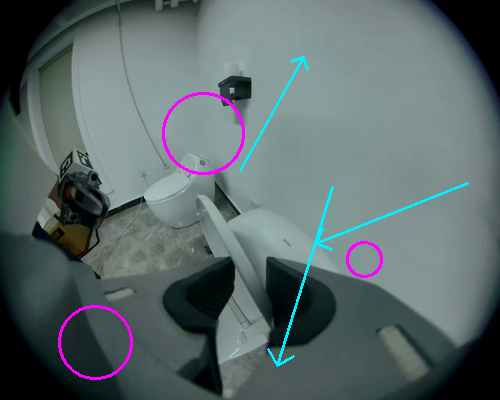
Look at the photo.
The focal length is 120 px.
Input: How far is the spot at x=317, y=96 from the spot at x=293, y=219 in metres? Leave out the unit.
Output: 0.517
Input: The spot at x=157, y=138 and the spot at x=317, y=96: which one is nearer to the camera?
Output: spot at x=317, y=96
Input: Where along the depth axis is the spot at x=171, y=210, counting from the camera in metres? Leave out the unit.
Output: 0.876
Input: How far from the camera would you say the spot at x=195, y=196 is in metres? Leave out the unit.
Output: 0.968
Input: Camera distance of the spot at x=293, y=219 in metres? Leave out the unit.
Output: 0.563
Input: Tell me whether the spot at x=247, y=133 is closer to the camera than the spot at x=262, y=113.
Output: No
